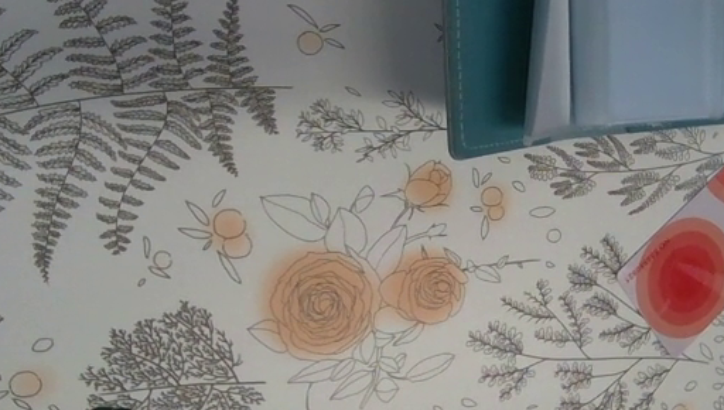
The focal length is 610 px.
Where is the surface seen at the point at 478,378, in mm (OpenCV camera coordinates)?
(47, 69, 241)

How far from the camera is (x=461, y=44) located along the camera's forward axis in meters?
0.177

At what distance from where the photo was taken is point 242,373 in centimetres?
21.9

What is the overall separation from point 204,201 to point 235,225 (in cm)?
1.3

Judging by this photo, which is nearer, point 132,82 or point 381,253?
point 132,82

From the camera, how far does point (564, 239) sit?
0.793 ft

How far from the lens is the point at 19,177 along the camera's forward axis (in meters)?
0.196

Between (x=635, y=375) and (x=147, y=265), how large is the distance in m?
0.205

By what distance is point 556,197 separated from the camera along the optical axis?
0.783 feet

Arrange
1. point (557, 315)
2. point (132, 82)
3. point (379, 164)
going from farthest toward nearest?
point (557, 315) > point (379, 164) > point (132, 82)

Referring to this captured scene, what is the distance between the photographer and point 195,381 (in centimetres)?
21.6

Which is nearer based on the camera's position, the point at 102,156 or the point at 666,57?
the point at 102,156

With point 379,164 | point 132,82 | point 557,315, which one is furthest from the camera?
point 557,315

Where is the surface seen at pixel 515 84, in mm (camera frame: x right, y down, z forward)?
(49, -38, 191)

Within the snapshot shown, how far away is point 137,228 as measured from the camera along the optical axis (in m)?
0.206

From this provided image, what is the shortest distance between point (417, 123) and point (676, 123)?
10.8 centimetres

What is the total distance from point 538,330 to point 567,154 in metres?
0.072

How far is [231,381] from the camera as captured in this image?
219 millimetres

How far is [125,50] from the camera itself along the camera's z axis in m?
0.198

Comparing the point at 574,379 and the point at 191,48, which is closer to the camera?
the point at 191,48

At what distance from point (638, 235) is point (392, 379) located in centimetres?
11.9

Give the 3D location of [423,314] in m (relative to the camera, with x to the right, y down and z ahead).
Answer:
(0.024, 0.042, 0.232)

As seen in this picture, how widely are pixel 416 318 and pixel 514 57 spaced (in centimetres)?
10.3
